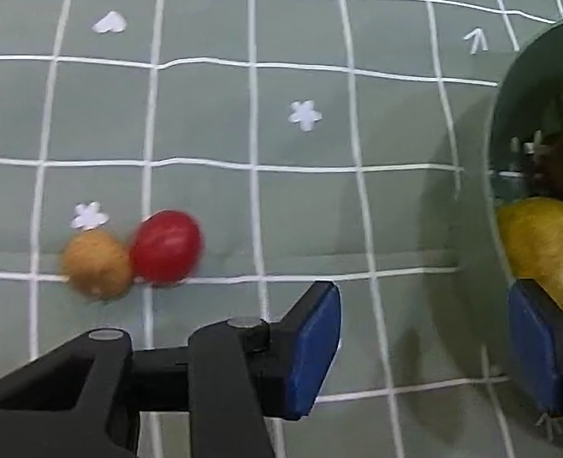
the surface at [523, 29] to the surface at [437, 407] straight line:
8 inches.
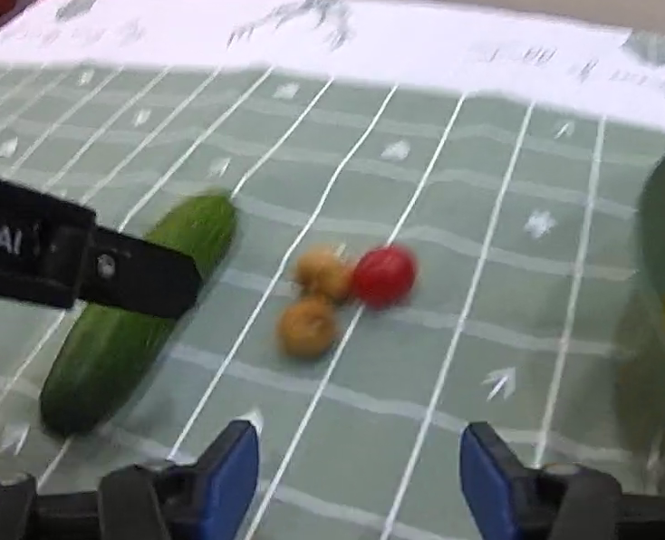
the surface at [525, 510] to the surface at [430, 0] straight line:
22 inches.
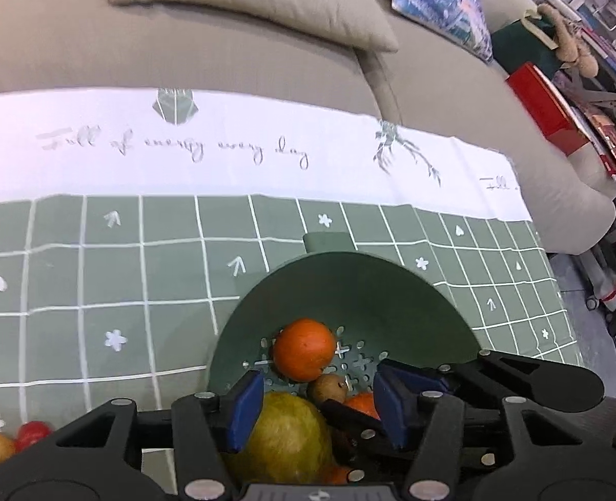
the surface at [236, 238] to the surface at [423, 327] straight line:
6 inches.
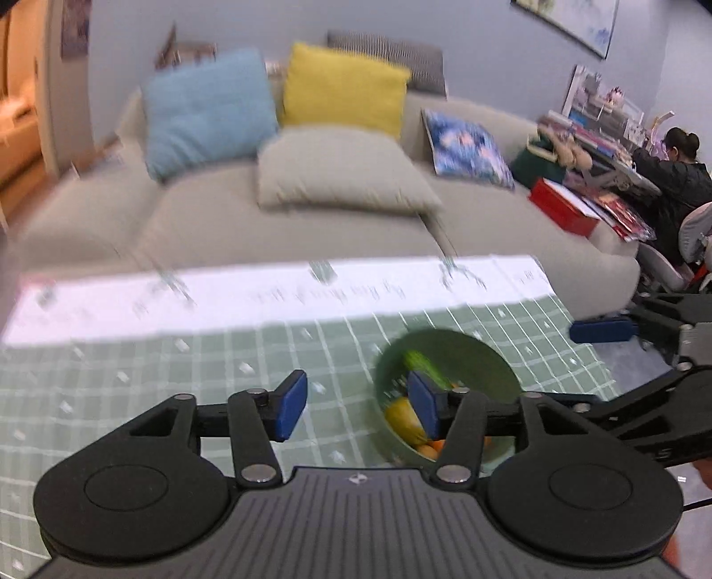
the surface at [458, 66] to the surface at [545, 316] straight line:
49 inches.
